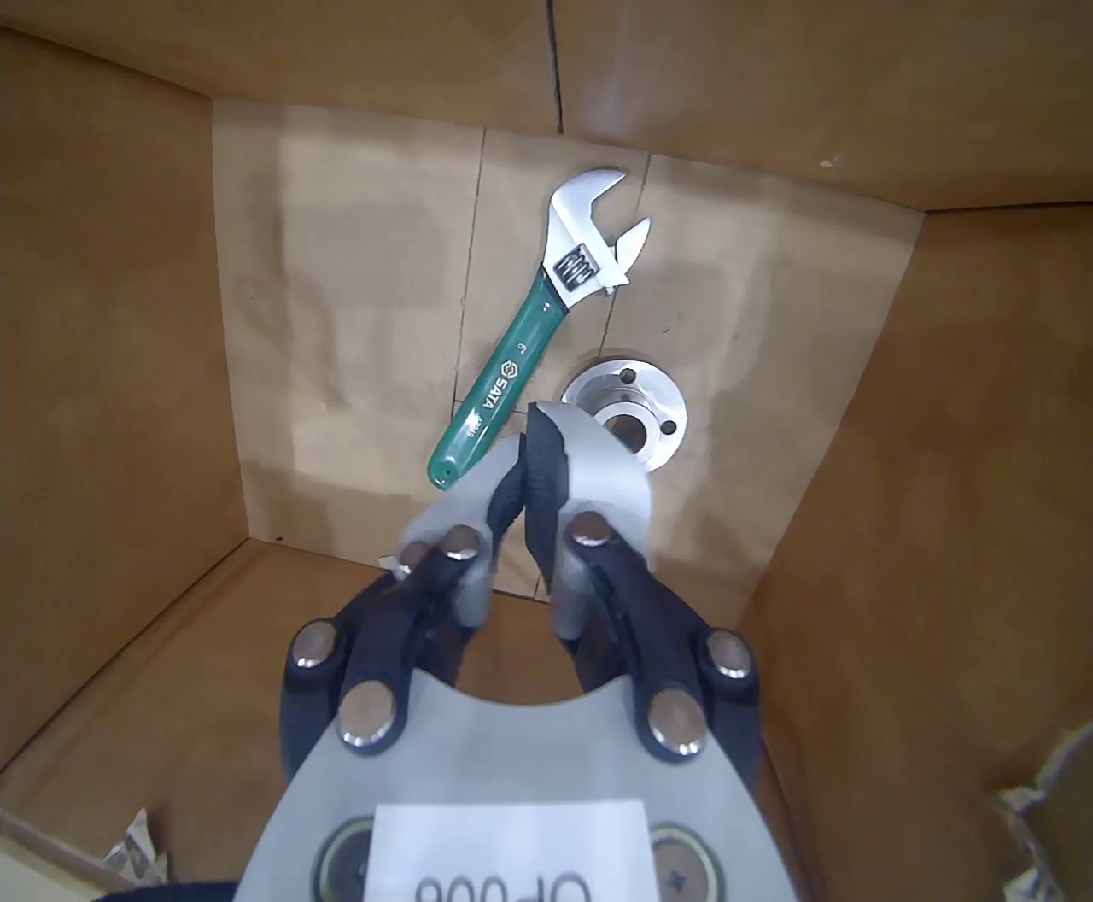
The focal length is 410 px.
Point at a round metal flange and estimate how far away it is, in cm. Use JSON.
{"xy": [628, 409], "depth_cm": 16.5}
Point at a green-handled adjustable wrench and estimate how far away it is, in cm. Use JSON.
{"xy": [530, 342], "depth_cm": 17.4}
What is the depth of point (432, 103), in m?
0.132
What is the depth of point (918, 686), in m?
0.117
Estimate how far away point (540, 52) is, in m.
0.087
